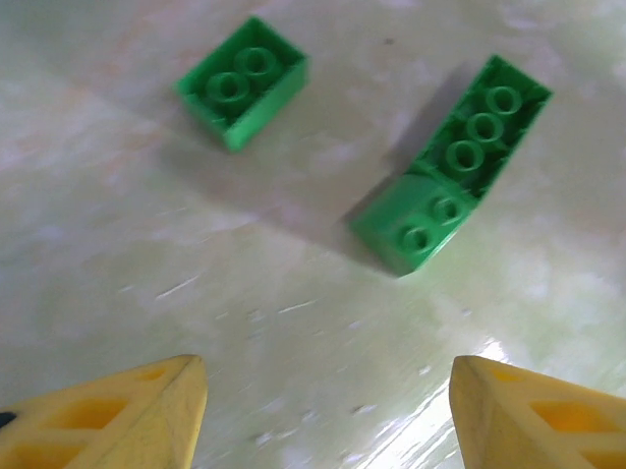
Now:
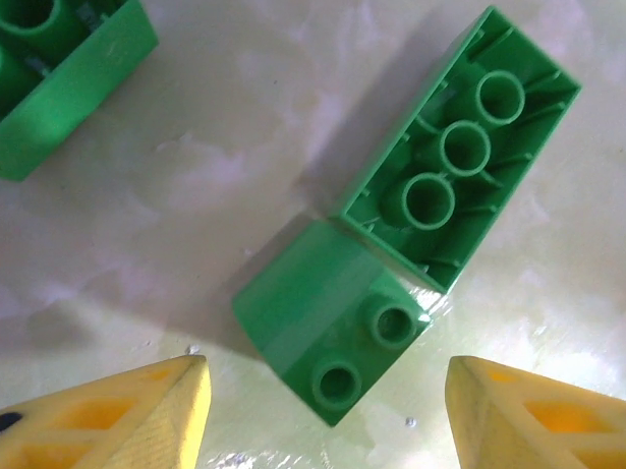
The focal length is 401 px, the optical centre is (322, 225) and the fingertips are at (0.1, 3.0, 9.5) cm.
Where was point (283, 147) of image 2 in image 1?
[375, 139]
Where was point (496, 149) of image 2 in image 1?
[506, 130]
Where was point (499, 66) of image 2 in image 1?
[504, 84]
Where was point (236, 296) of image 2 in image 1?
[349, 224]
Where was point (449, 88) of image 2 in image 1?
[473, 97]
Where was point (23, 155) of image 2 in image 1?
[245, 137]
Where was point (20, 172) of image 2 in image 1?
[240, 147]
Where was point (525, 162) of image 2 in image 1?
[521, 134]
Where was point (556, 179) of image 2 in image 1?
[554, 158]
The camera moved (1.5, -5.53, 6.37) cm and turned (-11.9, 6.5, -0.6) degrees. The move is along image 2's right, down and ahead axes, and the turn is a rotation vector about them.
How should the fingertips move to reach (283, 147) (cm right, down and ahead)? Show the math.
Same point in image 1: (375, 139)
Lens distortion: small
Without the rotation = (375, 139) rotated by (11.9, -6.5, 0.6) degrees = (333, 48)
Parallax in y = 48 - 147 = -99 px
Pixels from centre = 48 - 225 = -177 px
Depth = (focal length * move down - pixels from centre * move ahead) / parallax = (401 * (-5.53) - (-177) * 6.37) / (-99) = (-2217.53 - (-1127.49)) / (-99) = -1090.04 / (-99) = 11.0 cm
Right of the camera = (x - centre x) * depth / focal length = (283 - 322) * 11.0 / 401 = -1.1 cm
Down from the camera = (y - centre y) * depth / focal length = (147 - 225) * 11.0 / 401 = -2.1 cm
Offset = (right, down, depth) - fingertips = (-1.1, -2.1, 11.0) - (0.1, 3.0, 9.5) = (-1.2, -5.1, 1.5) cm
Between the fingers? no
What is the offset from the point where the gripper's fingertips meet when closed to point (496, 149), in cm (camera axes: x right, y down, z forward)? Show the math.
Same point in image 1: (506, 130)
Lens distortion: small
Without the rotation = (506, 130) rotated by (11.9, -6.5, 0.6) degrees = (466, 45)
Parallax in y = 45 - 149 = -104 px
Pixels from centre = 45 - 225 = -180 px
Depth = (focal length * move down - pixels from centre * move ahead) / parallax = (401 * (-5.53) - (-180) * 6.37) / (-104) = (-2217.53 - (-1146.6)) / (-104) = -1070.93 / (-104) = 10.3 cm
Right of the camera = (x - centre x) * depth / focal length = (496 - 322) * 10.3 / 401 = 4.5 cm
Down from the camera = (y - centre y) * depth / focal length = (149 - 225) * 10.3 / 401 = -2.0 cm
Offset = (right, down, depth) - fingertips = (4.5, -2.0, 10.3) - (0.1, 3.0, 9.5) = (4.4, -5.0, 0.8) cm
Between the fingers? no
